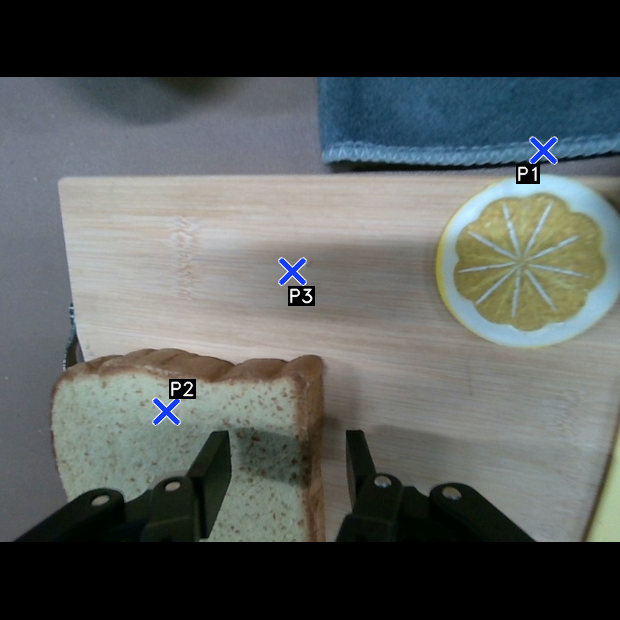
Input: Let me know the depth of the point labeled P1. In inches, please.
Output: roughly 5.0 inches
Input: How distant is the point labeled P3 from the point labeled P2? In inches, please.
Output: roughly 3.4 inches
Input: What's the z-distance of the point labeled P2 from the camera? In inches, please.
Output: roughly 6.6 inches
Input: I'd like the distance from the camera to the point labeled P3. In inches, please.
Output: roughly 6.1 inches
